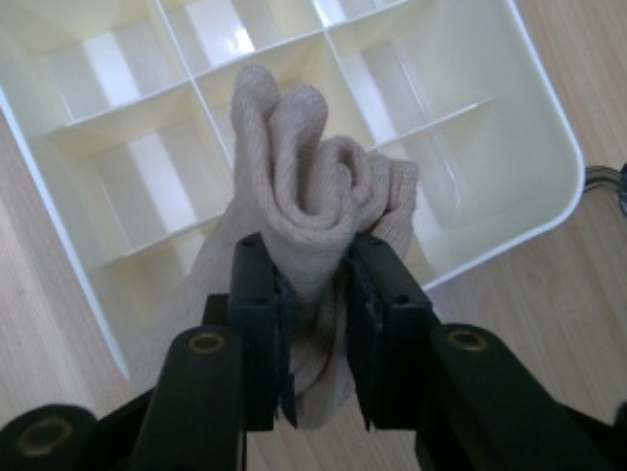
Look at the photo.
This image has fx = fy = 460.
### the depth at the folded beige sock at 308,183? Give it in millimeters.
approx. 91 millimeters

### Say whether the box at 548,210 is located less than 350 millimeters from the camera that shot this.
yes

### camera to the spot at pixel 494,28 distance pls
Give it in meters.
approx. 0.209 meters

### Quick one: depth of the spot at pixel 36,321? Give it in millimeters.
approx. 211 millimeters

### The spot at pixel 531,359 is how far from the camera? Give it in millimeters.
approx. 276 millimeters

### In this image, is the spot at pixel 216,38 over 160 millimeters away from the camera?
yes

